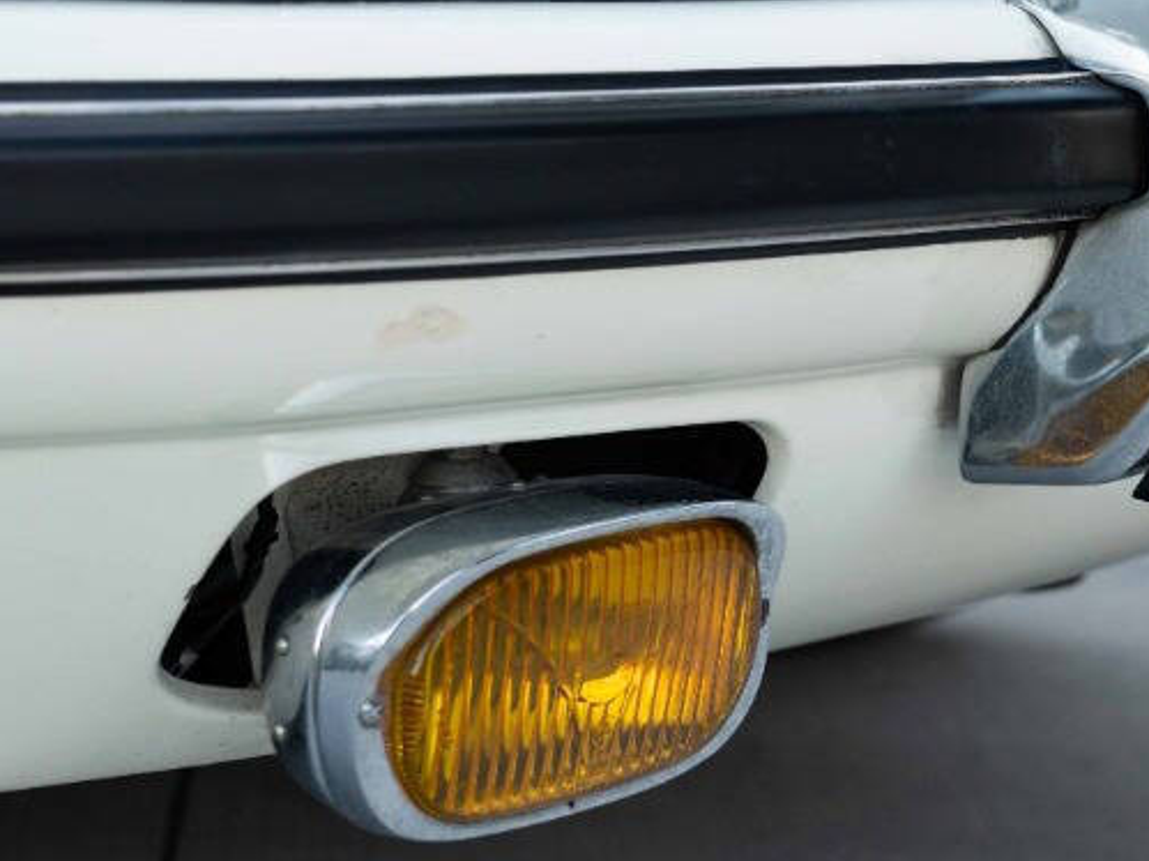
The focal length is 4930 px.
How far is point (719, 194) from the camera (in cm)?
134.6
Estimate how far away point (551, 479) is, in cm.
138.1
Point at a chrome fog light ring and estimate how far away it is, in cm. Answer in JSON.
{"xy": [424, 583], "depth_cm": 132.9}
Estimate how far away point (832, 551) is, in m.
1.46
